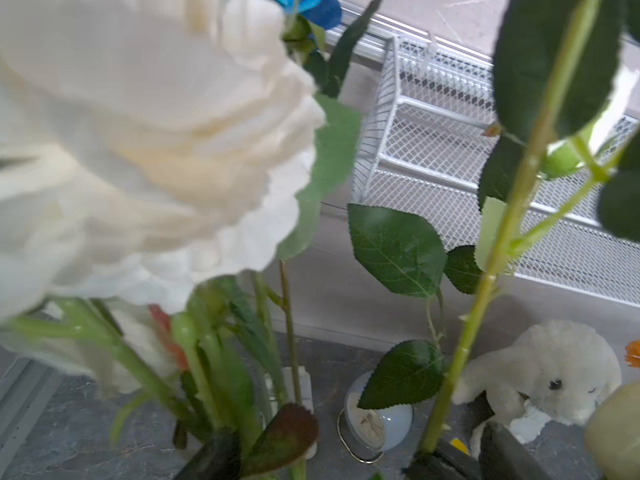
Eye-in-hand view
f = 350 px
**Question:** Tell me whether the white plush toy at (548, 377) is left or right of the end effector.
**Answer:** right

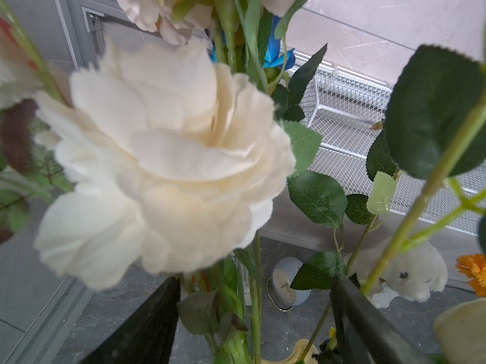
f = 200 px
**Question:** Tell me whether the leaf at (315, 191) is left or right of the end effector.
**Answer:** right

